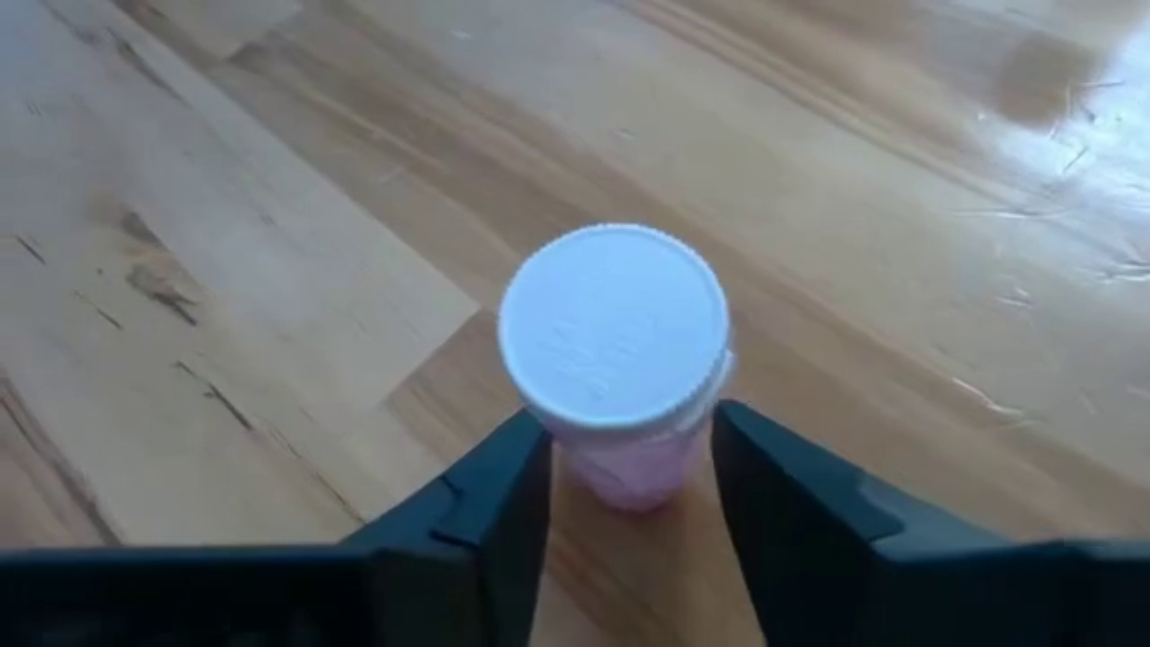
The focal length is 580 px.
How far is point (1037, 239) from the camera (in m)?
0.138
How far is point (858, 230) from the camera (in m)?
0.144
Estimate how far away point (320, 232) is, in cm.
15.8
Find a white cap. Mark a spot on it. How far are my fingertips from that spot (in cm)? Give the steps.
Where the fingertips would meet: at (644, 424), depth ~ 10.9 cm
White cap: at (613, 308), depth ~ 6.8 cm
Ahead = object depth - fingertip depth = 6.8 - 10.9 = -4.1 cm
Right of the fingertips ~ -0.8 cm
Down from the fingertips ~ -2.0 cm
Straight-line distance = sqrt(ahead**2 + right**2 + down**2) = sqrt((-4.1)**2 + (-0.8)**2 + (-2.0)**2) = 4.6 cm
